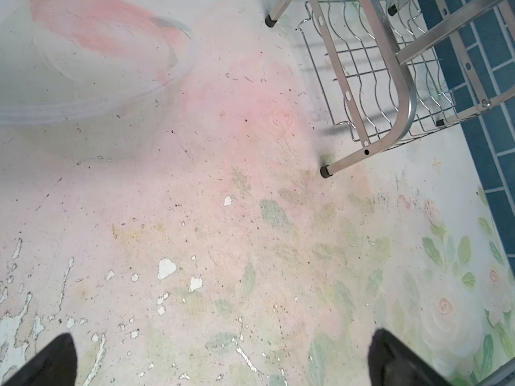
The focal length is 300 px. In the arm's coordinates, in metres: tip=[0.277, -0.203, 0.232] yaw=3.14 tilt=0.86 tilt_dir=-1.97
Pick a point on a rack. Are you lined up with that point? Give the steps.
Rack: pixel (402, 104)
Going straight down, the gripper lands at: (128, 290)
Gap right in the image ~ 0.226 m
Gap up in the image ~ 0.162 m
Image right, in the arm's axes = (cos(yaw), sin(yaw)) = (cos(3.14), sin(3.14)) = (-1.000, 0.002)
Image up, in the arm's axes = (-sin(yaw), cos(yaw)) = (-0.002, -1.000)
Move = gap right * image right + gap up * image up = 0.226 * (-1.000, 0.002) + 0.162 * (-0.002, -1.000) = (-0.226, -0.162) m
Target = tip + move = (0.277, -0.203) + (-0.226, -0.162) = (0.051, -0.365) m
Distance to move = sqrt((-0.226)**2 + (-0.162)**2) = 0.278 m
Lined up (within 0.02 m)? 0.278 >= 0.02, so no
